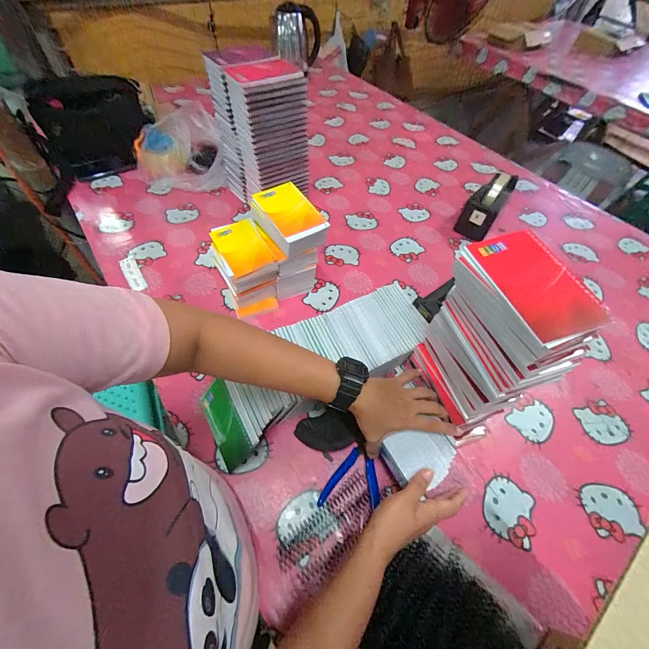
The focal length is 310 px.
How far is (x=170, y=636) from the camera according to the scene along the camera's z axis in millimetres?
179

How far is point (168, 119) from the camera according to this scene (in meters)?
0.896

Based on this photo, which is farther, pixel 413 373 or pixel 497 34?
pixel 497 34

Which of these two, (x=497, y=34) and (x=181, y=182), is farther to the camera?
(x=497, y=34)

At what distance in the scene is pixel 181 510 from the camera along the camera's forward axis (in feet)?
0.749

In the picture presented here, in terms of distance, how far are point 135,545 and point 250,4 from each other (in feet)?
5.550

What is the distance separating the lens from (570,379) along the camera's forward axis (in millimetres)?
565

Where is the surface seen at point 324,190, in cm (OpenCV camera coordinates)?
(-0.1, -38.0, 86.6)

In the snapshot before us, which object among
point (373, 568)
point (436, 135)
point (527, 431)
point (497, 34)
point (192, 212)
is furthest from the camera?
point (497, 34)

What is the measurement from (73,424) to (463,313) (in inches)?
15.19

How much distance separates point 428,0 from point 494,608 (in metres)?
2.219

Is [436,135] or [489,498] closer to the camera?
[489,498]

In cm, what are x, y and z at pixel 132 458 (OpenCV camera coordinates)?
(-13.3, 9.3, 21.3)

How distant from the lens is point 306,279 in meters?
0.621

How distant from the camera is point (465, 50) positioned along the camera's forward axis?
1895 mm

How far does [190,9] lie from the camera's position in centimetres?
114.2

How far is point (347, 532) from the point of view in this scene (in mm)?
418

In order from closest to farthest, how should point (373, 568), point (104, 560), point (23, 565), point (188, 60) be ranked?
point (23, 565)
point (104, 560)
point (373, 568)
point (188, 60)

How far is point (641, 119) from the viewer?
4.360ft

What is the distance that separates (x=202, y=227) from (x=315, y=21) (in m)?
1.163

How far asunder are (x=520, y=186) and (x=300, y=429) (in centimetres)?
94.4

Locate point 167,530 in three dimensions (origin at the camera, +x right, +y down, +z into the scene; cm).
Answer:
(-10.8, 14.2, 21.0)

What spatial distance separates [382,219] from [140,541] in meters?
0.789
